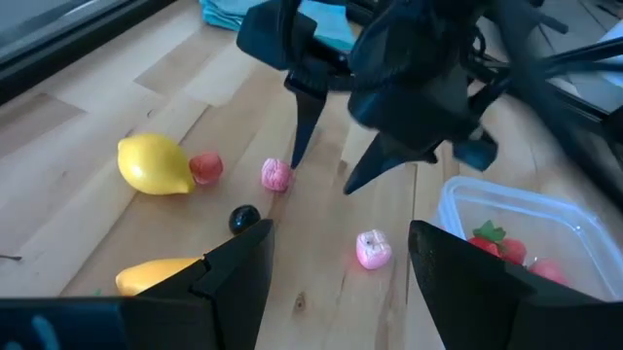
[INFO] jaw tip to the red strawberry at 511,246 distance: 250mm
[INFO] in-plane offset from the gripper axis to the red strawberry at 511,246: right by 170mm / down by 102mm
